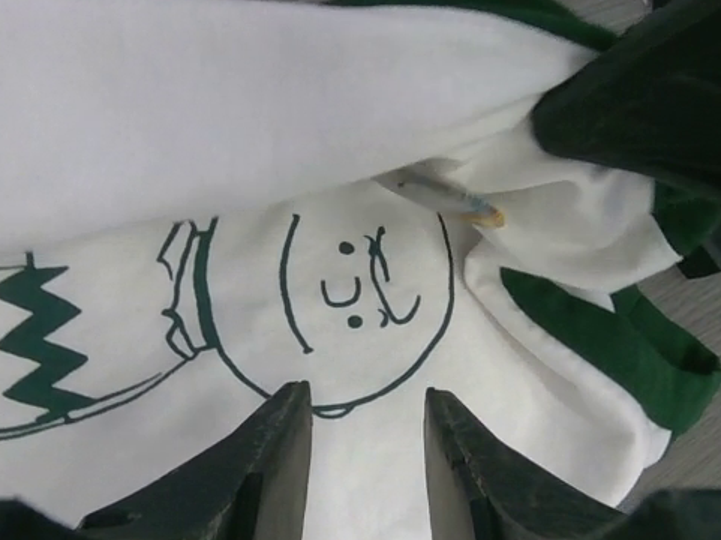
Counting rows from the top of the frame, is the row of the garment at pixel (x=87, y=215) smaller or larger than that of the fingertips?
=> Smaller.
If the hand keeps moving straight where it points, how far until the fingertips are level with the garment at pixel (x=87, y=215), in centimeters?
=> 5 cm.
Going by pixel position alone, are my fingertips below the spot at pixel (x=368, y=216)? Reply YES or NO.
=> YES.
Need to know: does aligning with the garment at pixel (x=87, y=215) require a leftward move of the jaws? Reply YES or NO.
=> YES
